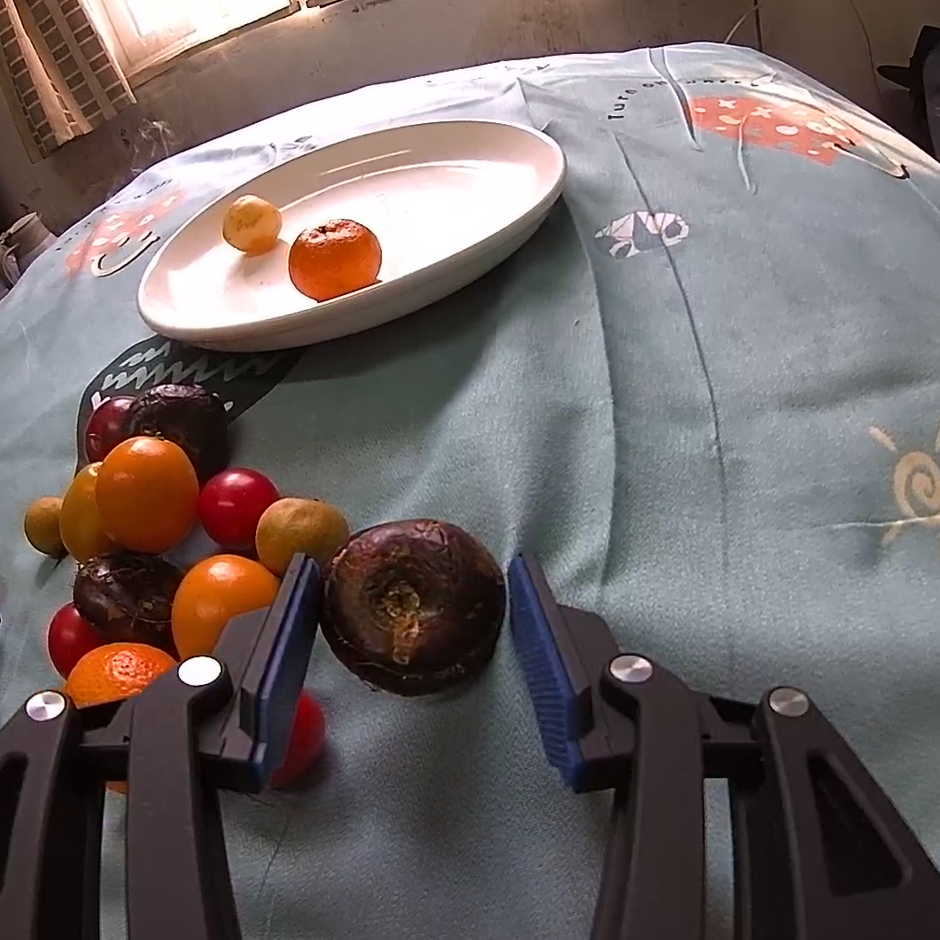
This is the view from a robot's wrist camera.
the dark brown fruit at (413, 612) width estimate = 3.7 centimeters
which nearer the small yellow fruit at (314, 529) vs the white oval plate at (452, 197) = the small yellow fruit
